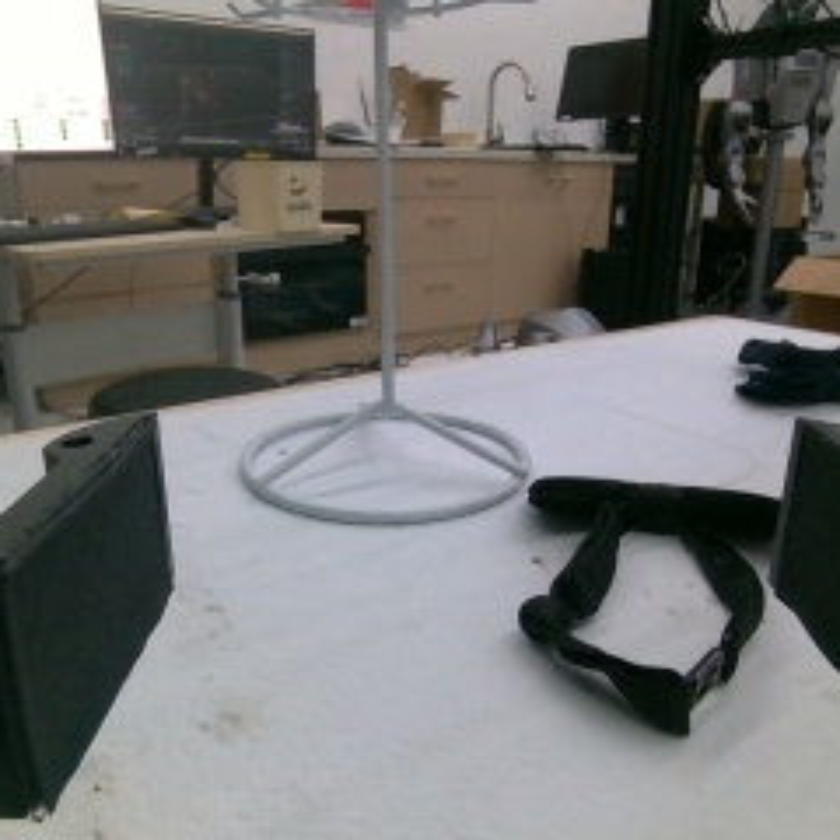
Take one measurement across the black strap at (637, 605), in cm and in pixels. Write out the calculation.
True size ≈ 6.8 cm
Edges: (537, 595), (760, 618)
Apparent size = √((760 − 537)² + (618 − 595)²) = 224 px
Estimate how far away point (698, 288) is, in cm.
369.5
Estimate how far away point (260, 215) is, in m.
1.648
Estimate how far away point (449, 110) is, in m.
3.309
